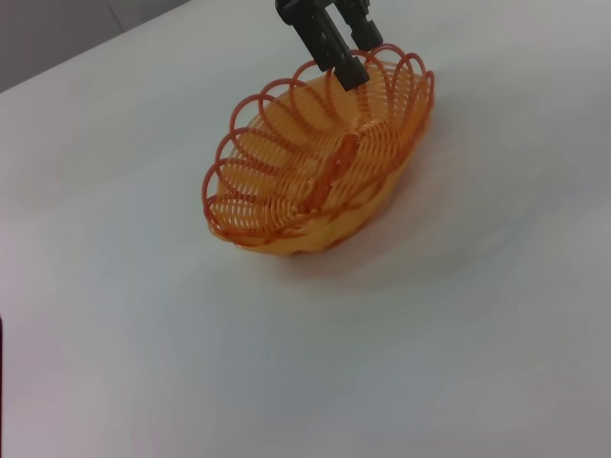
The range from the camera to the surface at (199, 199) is 0.444 m.
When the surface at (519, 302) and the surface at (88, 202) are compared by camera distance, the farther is the surface at (88, 202).
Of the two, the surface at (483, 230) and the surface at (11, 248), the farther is the surface at (11, 248).
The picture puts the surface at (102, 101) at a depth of 0.635 m.
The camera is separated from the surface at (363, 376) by 0.291 m.
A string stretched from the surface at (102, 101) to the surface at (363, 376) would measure 0.478 m.
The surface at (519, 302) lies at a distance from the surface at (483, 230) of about 0.055 m.
